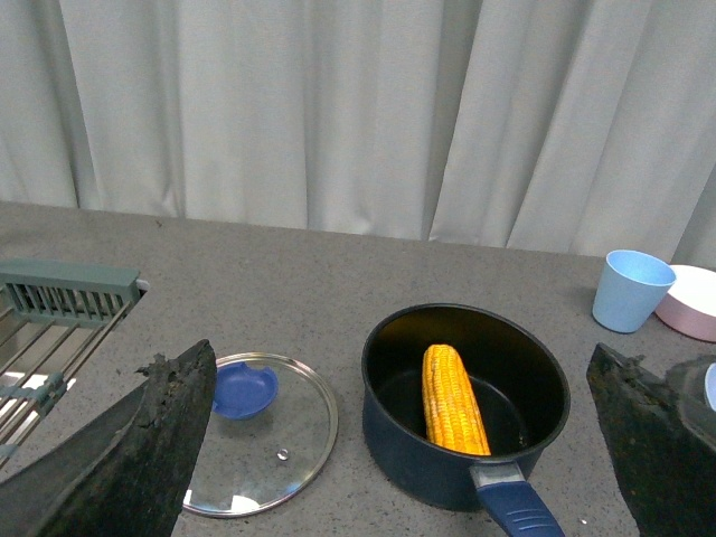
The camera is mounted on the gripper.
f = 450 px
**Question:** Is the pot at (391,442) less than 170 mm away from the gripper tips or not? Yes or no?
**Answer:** No.

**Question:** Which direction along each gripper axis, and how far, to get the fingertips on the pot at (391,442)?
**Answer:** 15 mm right, 214 mm down and 153 mm forward.

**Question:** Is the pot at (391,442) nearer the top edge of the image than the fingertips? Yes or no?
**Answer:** No.

